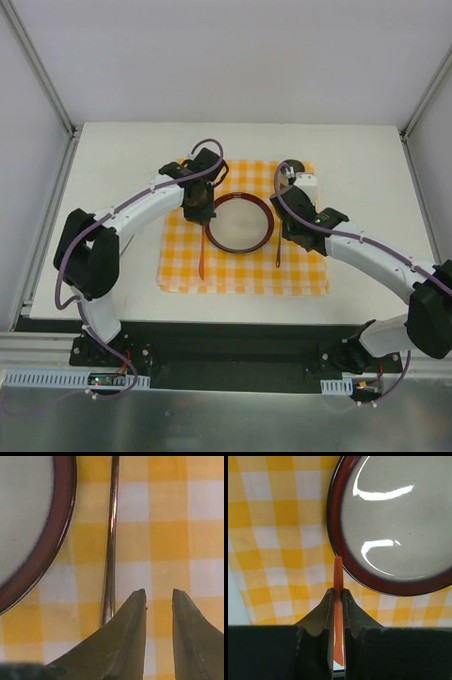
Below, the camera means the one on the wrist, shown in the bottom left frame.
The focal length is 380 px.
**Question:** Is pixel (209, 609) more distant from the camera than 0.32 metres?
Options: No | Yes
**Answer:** No

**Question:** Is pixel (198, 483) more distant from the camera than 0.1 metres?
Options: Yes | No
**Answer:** Yes

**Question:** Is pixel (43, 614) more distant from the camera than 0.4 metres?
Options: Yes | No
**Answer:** No

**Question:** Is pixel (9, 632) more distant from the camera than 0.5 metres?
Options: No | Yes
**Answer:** No

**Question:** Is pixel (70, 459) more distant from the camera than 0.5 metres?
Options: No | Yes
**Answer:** No

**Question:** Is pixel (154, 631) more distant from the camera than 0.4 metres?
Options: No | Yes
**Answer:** No

